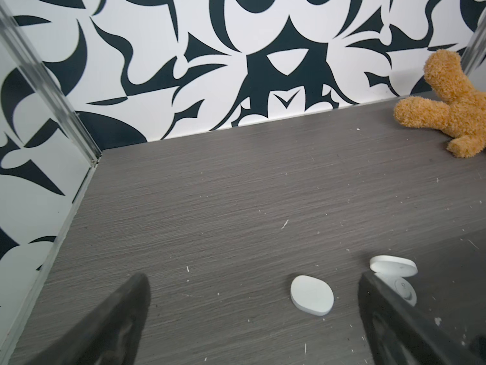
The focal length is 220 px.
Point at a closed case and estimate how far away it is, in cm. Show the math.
Position in the image: (311, 294)
Endpoints: (290, 288), (333, 302)
Size in pixels = sqrt((333 - 290)^2 + (302 - 288)^2) = 45 px
Real size ≈ 6.1 cm
Depth = focal length * real size / size in pixels = 220 * 6.1 / 45 = 29.8 cm
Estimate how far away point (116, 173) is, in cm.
55.2
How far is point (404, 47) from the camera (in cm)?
65.5
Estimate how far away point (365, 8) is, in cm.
57.2
